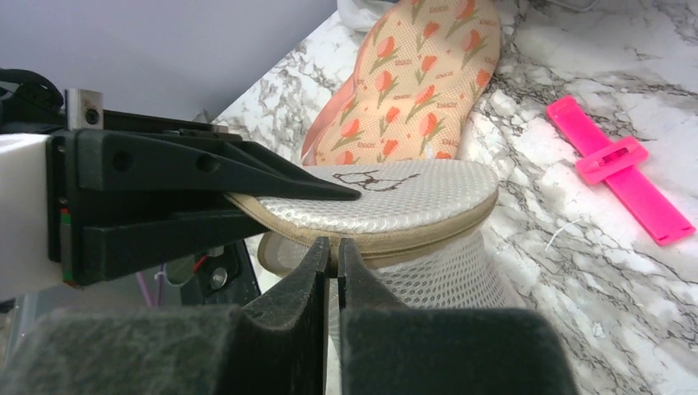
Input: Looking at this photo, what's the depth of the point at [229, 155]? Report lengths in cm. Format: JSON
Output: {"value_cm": 18.5}
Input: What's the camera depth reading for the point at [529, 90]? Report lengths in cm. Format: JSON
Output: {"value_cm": 38.5}
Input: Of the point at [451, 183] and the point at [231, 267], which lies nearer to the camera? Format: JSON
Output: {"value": "point at [451, 183]"}
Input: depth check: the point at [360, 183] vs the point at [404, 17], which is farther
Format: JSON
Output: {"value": "point at [404, 17]"}
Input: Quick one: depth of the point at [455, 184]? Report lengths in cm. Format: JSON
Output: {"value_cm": 20.4}
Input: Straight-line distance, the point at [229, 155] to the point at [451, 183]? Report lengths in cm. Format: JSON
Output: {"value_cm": 12.3}
